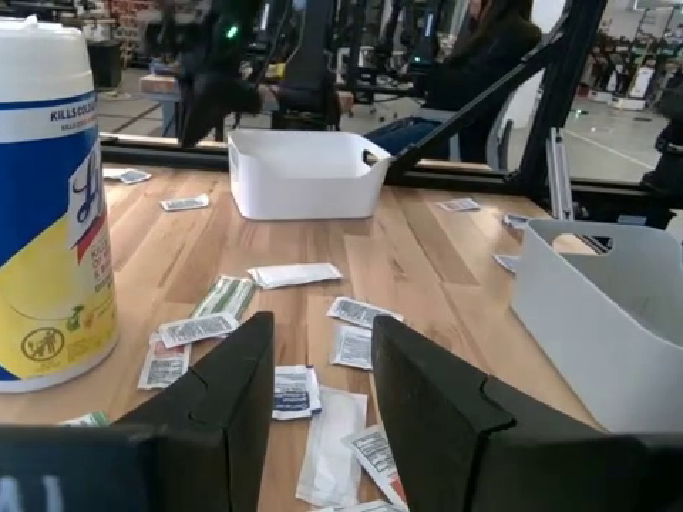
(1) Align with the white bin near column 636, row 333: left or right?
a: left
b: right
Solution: b
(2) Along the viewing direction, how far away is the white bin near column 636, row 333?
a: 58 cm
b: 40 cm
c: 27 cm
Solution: c
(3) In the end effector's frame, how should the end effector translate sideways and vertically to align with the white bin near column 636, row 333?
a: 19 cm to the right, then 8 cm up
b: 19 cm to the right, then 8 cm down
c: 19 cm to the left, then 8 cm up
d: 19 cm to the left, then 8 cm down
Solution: b
